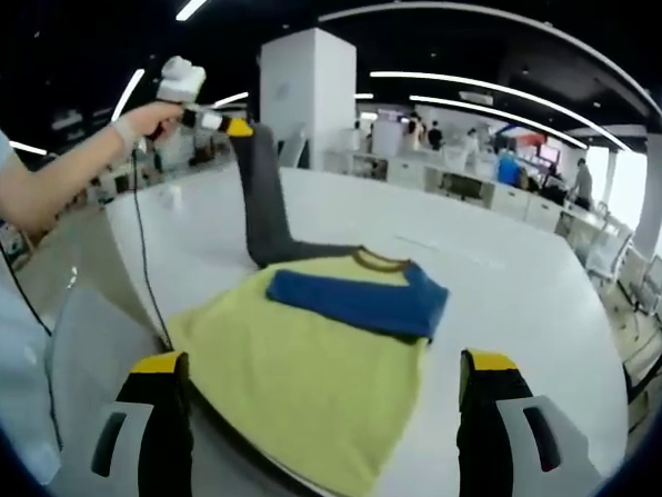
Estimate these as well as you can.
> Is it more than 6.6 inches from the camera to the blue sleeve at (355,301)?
Yes.
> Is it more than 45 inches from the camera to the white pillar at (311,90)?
Yes.
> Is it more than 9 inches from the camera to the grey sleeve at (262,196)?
Yes.
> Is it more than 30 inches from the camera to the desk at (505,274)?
No.
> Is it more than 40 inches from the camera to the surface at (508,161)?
Yes.
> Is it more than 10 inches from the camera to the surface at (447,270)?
Yes.
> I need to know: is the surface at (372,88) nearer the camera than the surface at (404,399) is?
No.
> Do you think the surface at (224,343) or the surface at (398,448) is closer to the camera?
The surface at (398,448).
